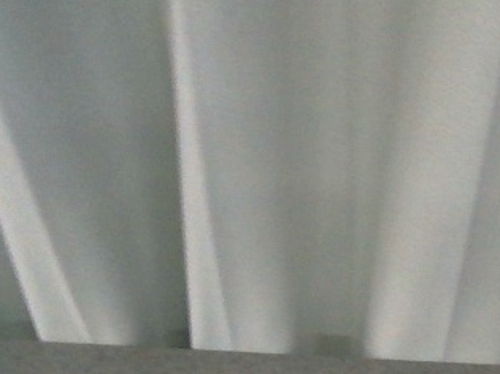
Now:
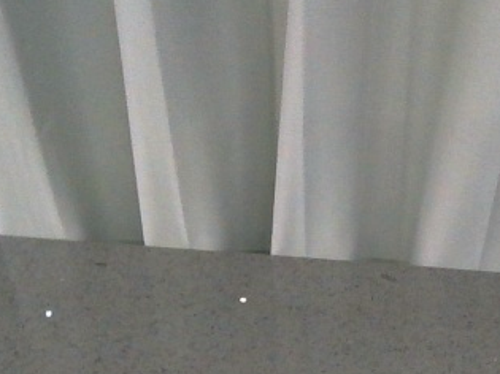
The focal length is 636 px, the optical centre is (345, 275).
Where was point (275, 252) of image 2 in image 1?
[196, 347]
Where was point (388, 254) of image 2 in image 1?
[334, 341]
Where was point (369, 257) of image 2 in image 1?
[309, 352]
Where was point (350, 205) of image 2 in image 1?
[281, 296]
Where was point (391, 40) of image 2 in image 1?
[317, 103]
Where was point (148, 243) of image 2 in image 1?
[43, 338]
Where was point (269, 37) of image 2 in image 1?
[164, 96]
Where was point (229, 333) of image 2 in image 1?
out of view
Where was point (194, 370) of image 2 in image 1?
out of view
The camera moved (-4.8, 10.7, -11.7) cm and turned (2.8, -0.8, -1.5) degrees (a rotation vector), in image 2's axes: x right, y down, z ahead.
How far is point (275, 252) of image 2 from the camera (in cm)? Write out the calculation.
Match in image 1: (196, 347)
Lens distortion: small
Without the rotation = (196, 347) rotated by (-2.8, 0.8, 1.5) degrees = (202, 375)
Disparity in y = 375 - 252 = 123 px
Pixels from centre = 375 - 275 = 100 px
Depth = (focal length * move down - pixels from centre * move ahead) / disparity = (636 * 10.7 - 100 * (-11.7)) / 123 = (6805.2 - (-1170)) / 123 = 7975.2 / 123 = 64.8 cm
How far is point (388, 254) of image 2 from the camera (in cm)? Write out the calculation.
Match in image 1: (334, 341)
Lens distortion: small
Without the rotation = (334, 341) rotated by (-2.8, 0.8, 1.5) degrees = (341, 372)
Disparity in y = 372 - 254 = 118 px
Pixels from centre = 372 - 275 = 97 px
Depth = (focal length * move down - pixels from centre * move ahead) / disparity = (636 * 10.7 - 97 * (-11.7)) / 118 = (6805.2 - (-1134.9)) / 118 = 7940.1 / 118 = 67.3 cm
